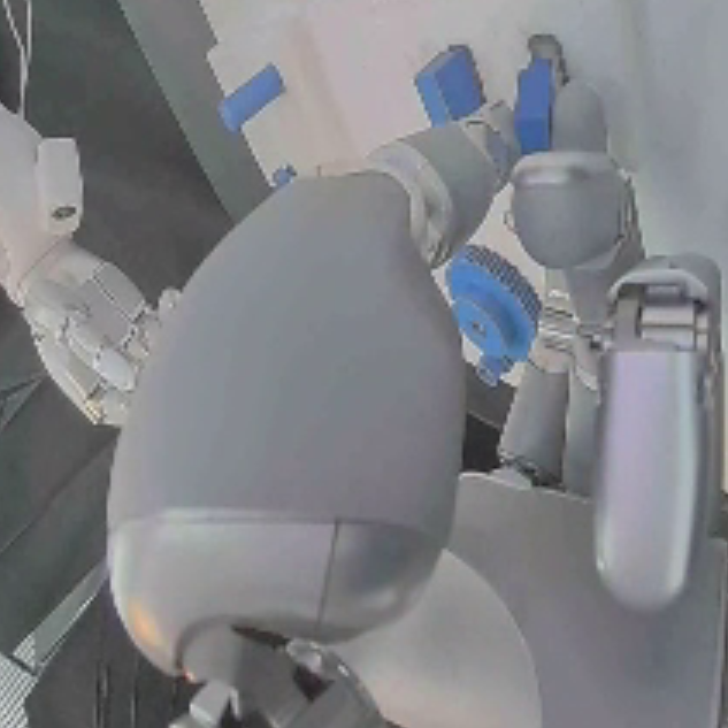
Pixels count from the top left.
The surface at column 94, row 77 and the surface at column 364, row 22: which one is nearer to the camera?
The surface at column 364, row 22
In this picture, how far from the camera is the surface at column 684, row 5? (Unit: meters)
0.076 m
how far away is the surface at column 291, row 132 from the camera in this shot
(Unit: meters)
0.281 m
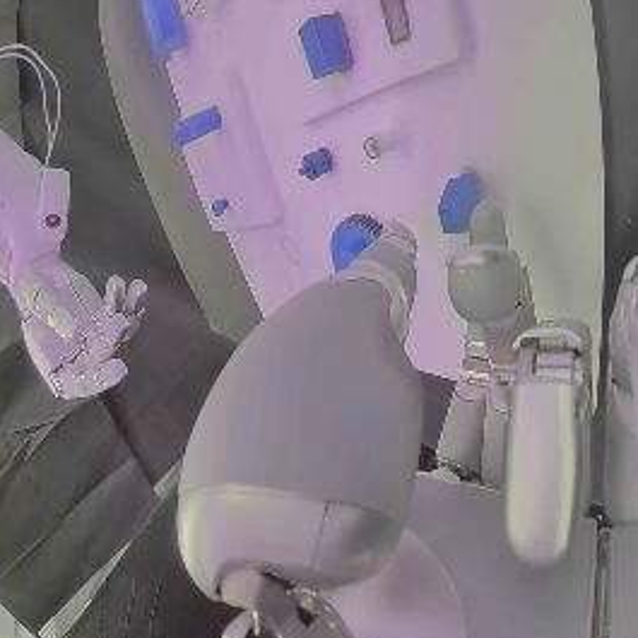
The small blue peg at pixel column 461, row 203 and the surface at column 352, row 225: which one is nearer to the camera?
The small blue peg at pixel column 461, row 203
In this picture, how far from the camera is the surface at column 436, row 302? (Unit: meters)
0.185 m
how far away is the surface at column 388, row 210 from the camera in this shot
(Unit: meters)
0.179 m
